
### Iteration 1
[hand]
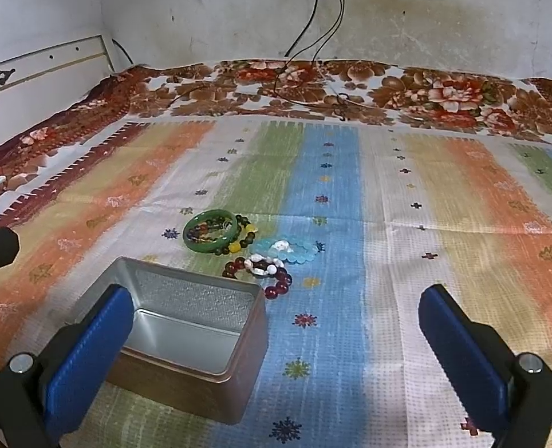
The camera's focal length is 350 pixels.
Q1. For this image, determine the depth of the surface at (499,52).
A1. 0.96 metres


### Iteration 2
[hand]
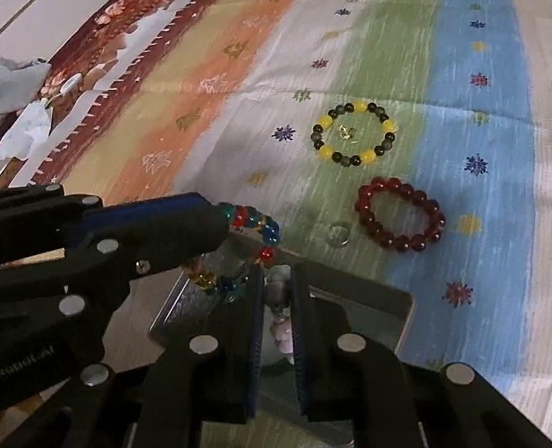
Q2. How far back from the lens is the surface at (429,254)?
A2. 0.25 metres

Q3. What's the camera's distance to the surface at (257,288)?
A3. 0.11 metres

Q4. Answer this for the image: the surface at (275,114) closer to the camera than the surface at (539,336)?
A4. no

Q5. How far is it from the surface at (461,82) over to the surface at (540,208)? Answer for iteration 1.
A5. 0.63 metres

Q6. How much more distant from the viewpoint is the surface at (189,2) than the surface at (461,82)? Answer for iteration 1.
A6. 0.21 metres


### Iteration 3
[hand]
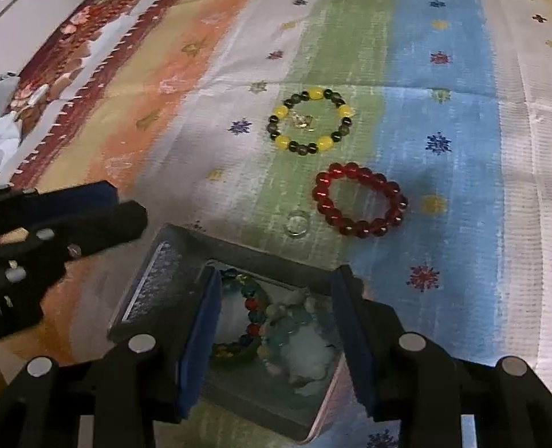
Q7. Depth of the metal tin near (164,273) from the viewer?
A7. 0.24 metres

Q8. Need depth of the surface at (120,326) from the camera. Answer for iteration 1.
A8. 0.10 metres

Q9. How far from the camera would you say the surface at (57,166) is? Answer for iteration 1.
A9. 0.66 metres


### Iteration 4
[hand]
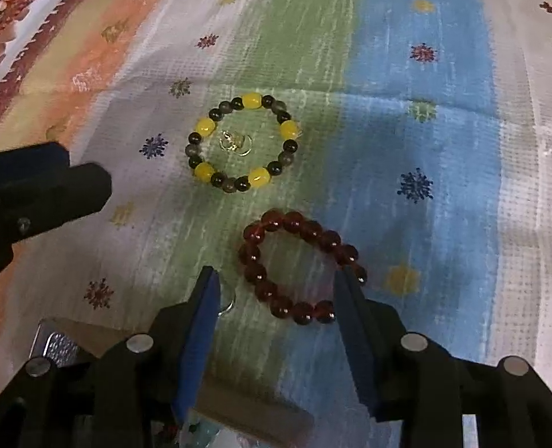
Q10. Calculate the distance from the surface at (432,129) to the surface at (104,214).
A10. 0.24 metres

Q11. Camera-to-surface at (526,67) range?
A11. 0.21 metres

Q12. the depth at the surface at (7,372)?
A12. 0.21 metres

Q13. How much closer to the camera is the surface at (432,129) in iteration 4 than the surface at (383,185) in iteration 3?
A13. 0.05 metres

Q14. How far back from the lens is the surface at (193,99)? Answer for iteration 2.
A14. 0.42 metres

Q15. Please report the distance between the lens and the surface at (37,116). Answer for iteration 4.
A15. 0.30 metres

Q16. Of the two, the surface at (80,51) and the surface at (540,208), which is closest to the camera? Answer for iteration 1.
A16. the surface at (540,208)

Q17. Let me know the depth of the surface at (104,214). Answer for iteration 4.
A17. 0.24 metres

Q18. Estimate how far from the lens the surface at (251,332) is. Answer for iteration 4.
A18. 0.20 metres

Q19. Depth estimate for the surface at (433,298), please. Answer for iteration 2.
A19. 0.23 metres

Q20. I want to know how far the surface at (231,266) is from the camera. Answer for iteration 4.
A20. 0.21 metres

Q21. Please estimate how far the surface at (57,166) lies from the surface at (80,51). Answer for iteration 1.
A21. 0.75 metres

